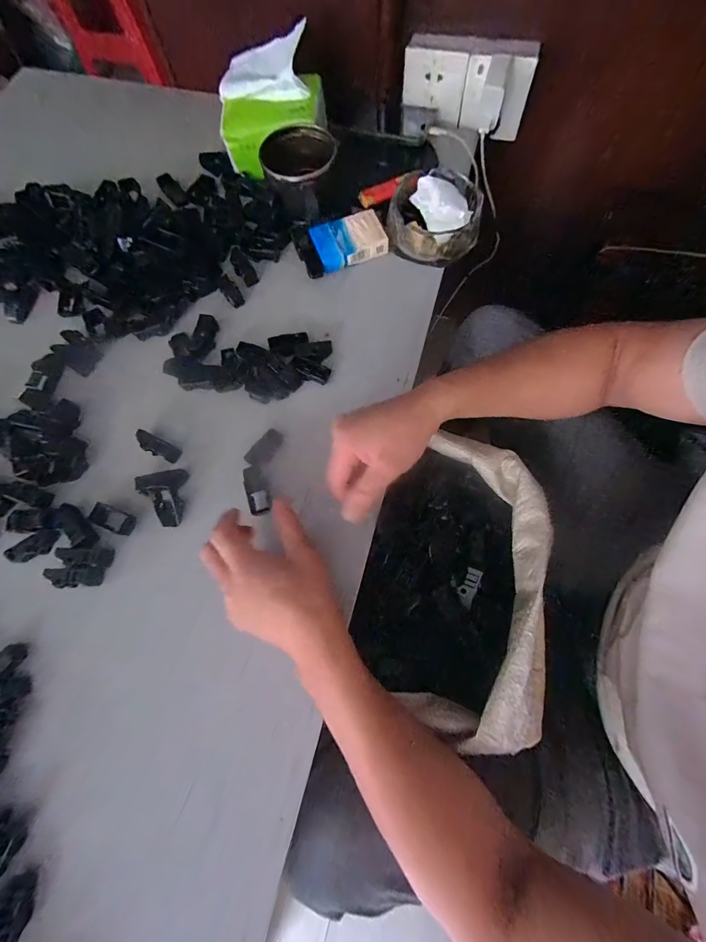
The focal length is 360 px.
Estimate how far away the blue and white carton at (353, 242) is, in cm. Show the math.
Edges: (316, 252), (384, 229)
Actual size ≈ 9.2 cm
Apparent size = √((384 - 316)² + (252 - 229)²) = 72 px
Distance = focal length × actual size / apparent size = 360 × 9.2 / 72 = 46.0 cm
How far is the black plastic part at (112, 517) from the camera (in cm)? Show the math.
Edges: (91, 510), (134, 529)
Actual size ≈ 4.9 cm
Apparent size = √((134 - 91)² + (529 - 510)²) = 47 px
Distance = focal length × actual size / apparent size = 360 × 4.9 / 47 = 37.5 cm
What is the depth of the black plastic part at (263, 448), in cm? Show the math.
Edges: (279, 431), (250, 465)
Actual size ≈ 4.9 cm
Apparent size = √((279 - 250)² + (465 - 431)²) = 45 px
Distance = focal length × actual size / apparent size = 360 × 4.9 / 45 = 39.2 cm
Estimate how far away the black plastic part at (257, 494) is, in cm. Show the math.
Edges: (251, 466), (262, 515)
Actual size ≈ 5.2 cm
Apparent size = √((262 - 251)² + (515 - 466)²) = 50 px
Distance = focal length × actual size / apparent size = 360 × 5.2 / 50 = 37.4 cm
